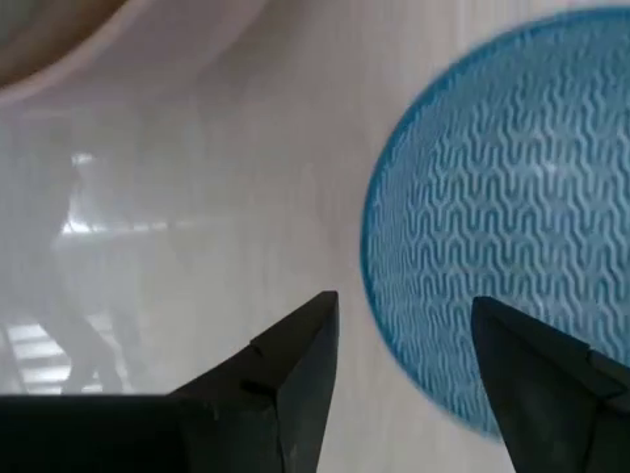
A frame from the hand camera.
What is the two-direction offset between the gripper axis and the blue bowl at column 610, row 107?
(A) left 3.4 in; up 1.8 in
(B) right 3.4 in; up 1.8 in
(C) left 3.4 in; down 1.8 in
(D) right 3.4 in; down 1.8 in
B
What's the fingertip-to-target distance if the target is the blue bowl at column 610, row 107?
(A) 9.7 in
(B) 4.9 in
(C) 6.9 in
B
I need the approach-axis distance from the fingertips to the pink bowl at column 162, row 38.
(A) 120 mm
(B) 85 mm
A
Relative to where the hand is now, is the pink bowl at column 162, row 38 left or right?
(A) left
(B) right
A
